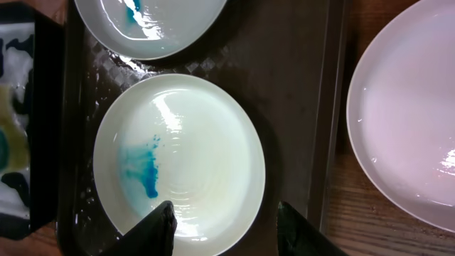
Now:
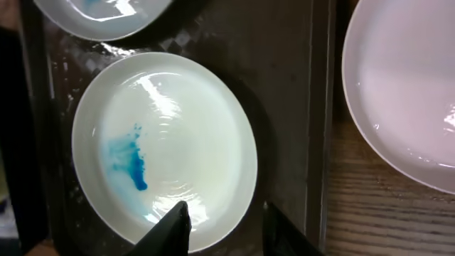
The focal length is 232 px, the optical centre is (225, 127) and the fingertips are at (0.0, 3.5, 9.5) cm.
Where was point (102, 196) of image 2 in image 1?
[114, 198]
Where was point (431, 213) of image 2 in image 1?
[421, 246]
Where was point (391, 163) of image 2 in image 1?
[386, 195]
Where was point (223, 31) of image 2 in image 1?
[245, 63]
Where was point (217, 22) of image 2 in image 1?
[240, 55]
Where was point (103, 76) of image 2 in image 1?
[133, 89]
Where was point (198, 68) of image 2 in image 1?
[220, 92]
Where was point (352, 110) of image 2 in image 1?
[353, 143]
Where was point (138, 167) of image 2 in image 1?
[151, 175]
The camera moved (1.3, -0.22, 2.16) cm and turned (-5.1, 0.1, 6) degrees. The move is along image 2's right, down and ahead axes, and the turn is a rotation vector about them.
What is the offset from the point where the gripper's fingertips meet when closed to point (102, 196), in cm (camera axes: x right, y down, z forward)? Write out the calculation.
Match in image 1: (114, 198)
Lens distortion: small
Corrected for the turn = (114, 198) rotated by (5.1, -0.1, -6) degrees = (123, 187)
Parallax in x = 123 - 102 = 21 px
Pixels from centre = 123 - 225 = -102 px
Depth = (focal length * move right - pixels from centre * move ahead) / parallax = (232 * 1.3 - (-102) * 2.16) / 21 = (301.6 - (-220.32)) / 21 = 521.92 / 21 = 24.9 cm
Right of the camera: about -13.3 cm
Down from the camera: about 7.6 cm
From the fingertips = (right, down, depth) - fingertips = (-13.3, 7.6, 24.9) - (0.0, 3.5, 9.5) = (-13.3, 4.1, 15.4) cm
Between the fingers? no
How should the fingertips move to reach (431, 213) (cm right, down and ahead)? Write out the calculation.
Match in image 1: (421, 246)
Lens distortion: small
Corrected for the turn = (421, 246) rotated by (5.1, -0.1, -6) degrees = (423, 201)
Parallax in y = 201 - 213 = -12 px
Pixels from centre = 201 - 127 = 74 px
Depth = (focal length * move down - pixels from centre * move ahead) / parallax = (232 * (-0.22) - 74 * 2.16) / (-12) = (-51.04 - 159.84) / (-12) = -210.88 / (-12) = 17.6 cm
Right of the camera: about 15.8 cm
Down from the camera: about 6.7 cm
From the fingertips = (right, down, depth) - fingertips = (15.8, 6.7, 17.6) - (0.0, 3.5, 9.5) = (15.8, 3.2, 8.1) cm
Between the fingers? no
